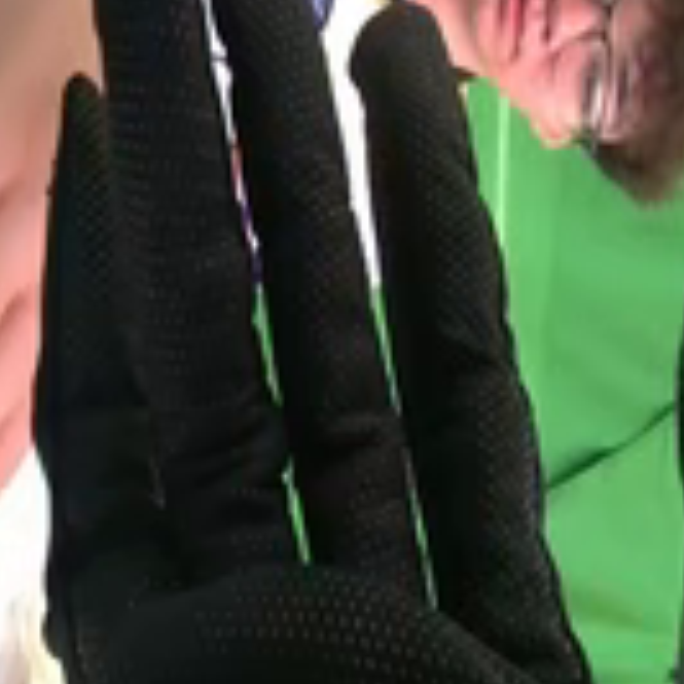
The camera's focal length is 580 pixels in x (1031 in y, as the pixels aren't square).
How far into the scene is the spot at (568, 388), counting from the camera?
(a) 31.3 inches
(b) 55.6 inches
b
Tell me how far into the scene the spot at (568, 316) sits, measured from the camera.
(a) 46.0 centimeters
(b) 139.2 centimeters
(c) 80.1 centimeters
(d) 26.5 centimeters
b
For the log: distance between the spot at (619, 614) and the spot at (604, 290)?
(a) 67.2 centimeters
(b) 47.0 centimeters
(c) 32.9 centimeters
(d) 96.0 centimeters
b
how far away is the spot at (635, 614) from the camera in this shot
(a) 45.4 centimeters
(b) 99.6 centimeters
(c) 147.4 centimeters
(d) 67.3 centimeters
c
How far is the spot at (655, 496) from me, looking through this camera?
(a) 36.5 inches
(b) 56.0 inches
b
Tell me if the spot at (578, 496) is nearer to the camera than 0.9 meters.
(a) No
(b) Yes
a
